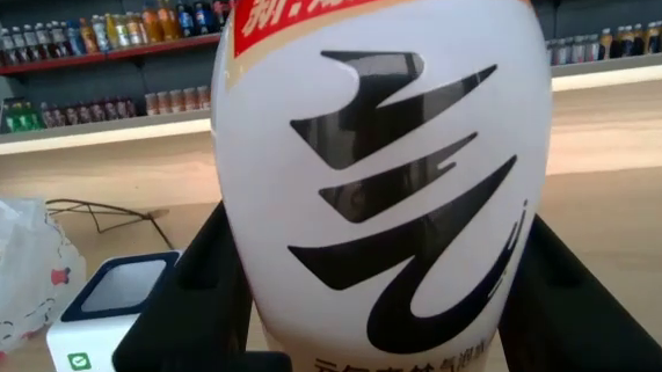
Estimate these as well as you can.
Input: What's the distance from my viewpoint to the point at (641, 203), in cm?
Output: 48.4
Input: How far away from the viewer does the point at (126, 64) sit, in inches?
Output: 80.3
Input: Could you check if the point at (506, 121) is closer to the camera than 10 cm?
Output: yes
